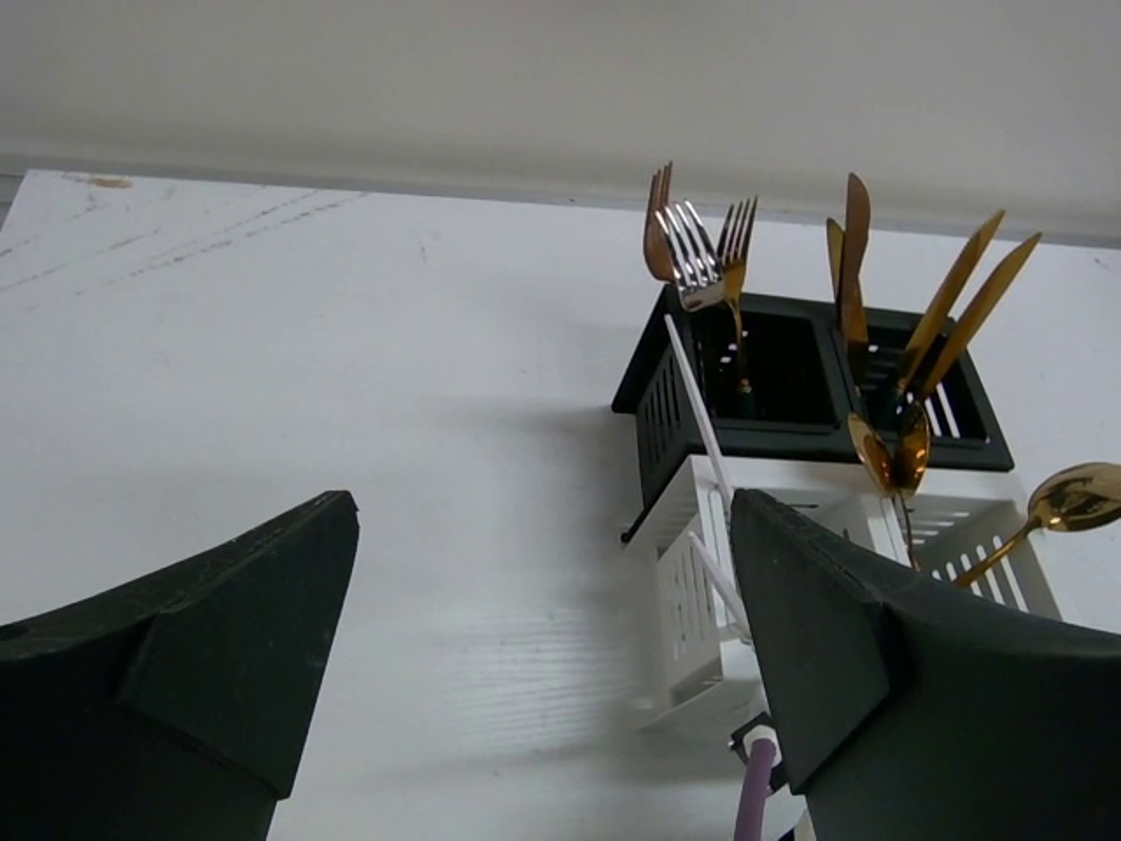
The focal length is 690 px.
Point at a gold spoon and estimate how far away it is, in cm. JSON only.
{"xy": [1079, 498], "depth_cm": 32.3}
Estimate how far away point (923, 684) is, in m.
0.070
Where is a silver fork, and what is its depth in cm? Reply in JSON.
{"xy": [697, 275], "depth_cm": 36.1}
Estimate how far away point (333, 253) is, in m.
0.523
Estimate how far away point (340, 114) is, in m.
0.543
